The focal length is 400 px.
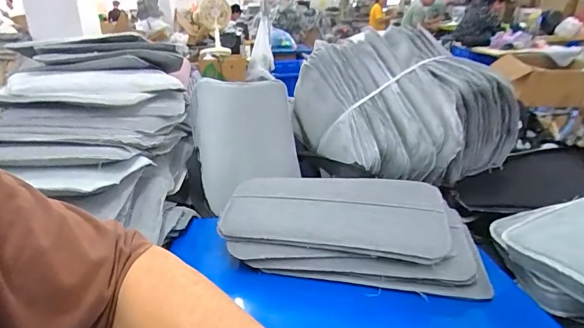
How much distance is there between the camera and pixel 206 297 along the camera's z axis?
293 millimetres

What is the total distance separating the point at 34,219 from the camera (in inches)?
9.98

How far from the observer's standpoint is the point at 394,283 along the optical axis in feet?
2.013

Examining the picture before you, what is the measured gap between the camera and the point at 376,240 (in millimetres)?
596

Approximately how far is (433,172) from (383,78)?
230 millimetres

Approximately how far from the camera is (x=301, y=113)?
41.10 inches

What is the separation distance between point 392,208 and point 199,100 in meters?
0.633

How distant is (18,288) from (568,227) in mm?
661

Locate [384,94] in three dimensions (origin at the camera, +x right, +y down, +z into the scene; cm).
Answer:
(19.2, -14.6, 88.6)

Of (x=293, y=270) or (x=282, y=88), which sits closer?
(x=293, y=270)

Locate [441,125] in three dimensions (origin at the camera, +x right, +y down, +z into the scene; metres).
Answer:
(0.287, -0.073, 0.822)

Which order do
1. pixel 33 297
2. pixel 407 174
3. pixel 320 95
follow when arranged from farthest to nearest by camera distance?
pixel 320 95 > pixel 407 174 > pixel 33 297

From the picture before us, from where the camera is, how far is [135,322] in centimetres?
29.1

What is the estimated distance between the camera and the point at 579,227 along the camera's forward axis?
0.588 m

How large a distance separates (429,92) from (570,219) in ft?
1.141

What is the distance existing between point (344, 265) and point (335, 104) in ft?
1.516

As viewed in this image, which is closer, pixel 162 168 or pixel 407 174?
pixel 162 168

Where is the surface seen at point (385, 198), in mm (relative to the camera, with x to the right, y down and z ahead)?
(157, 60, 703)

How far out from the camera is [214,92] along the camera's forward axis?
3.547 ft

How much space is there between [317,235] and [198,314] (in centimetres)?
35.6

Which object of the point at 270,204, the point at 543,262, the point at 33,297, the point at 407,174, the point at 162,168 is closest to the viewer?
the point at 33,297

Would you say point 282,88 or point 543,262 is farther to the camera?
point 282,88

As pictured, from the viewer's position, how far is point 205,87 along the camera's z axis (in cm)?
107.2
